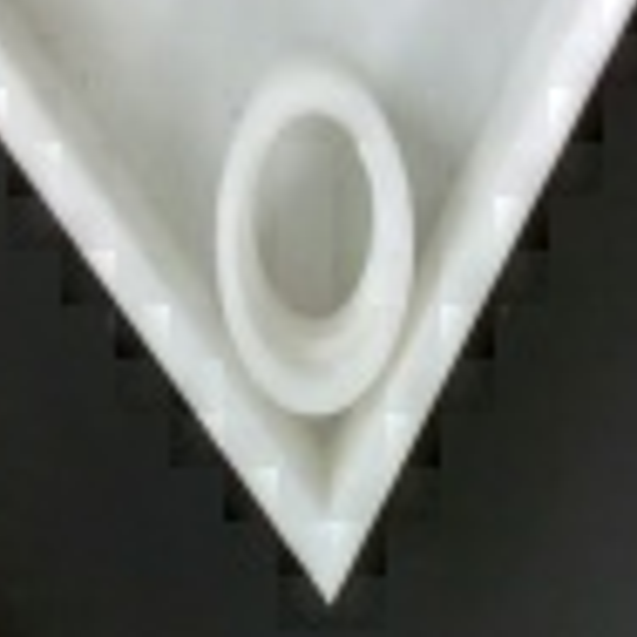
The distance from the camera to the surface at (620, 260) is 20.7 centimetres.
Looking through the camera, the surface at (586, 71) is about 17.3 centimetres away.
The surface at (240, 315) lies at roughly 17.8 centimetres from the camera.
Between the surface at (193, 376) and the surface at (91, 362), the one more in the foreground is the surface at (193, 376).
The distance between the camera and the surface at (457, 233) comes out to 18.6 centimetres.
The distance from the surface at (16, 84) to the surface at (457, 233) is 7.4 centimetres.
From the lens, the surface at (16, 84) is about 17.3 centimetres away.
